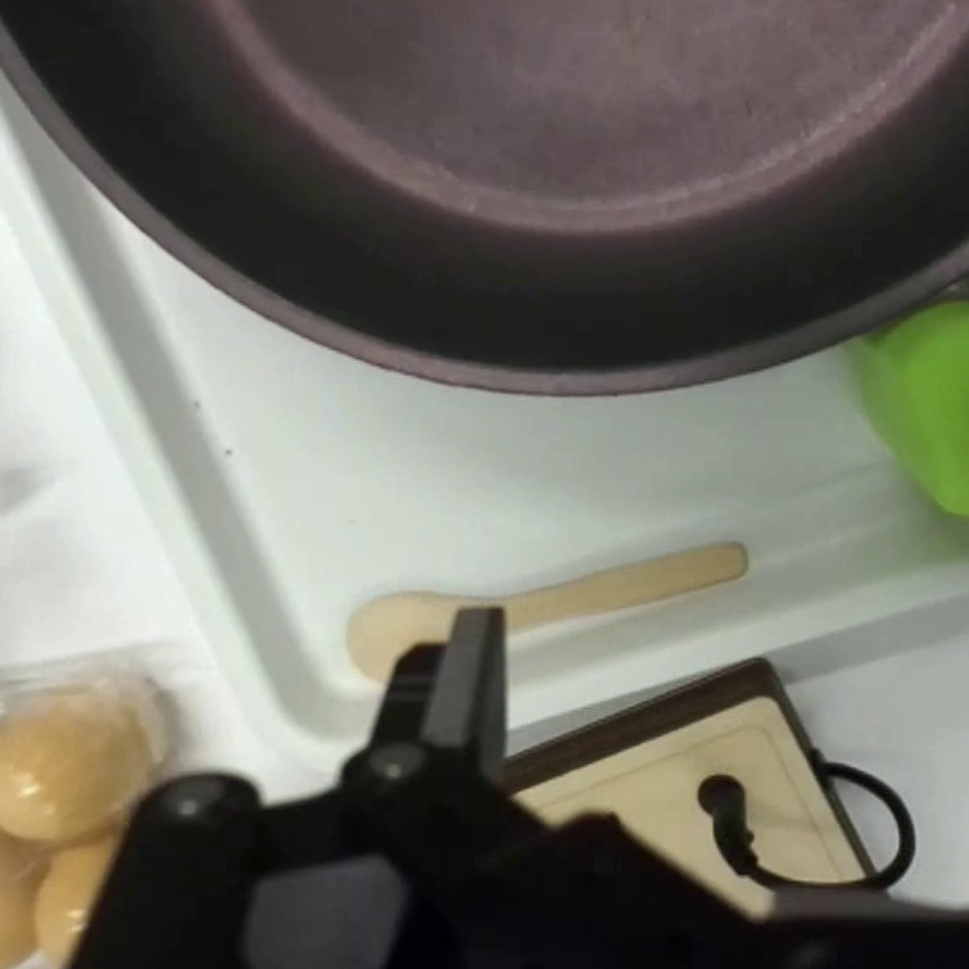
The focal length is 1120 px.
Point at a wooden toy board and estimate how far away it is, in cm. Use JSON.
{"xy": [670, 778], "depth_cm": 32.4}
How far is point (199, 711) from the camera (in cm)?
38.4
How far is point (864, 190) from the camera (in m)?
0.29
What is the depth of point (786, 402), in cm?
31.9
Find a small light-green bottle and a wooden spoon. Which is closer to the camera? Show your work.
Small light-green bottle: pixel (968, 388), depth: about 22.5 cm
Wooden spoon: pixel (547, 596), depth: about 34.3 cm
Comparison: 22.5 < 34.3
Answer: small light-green bottle
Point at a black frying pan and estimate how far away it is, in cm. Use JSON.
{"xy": [595, 312], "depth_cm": 29.2}
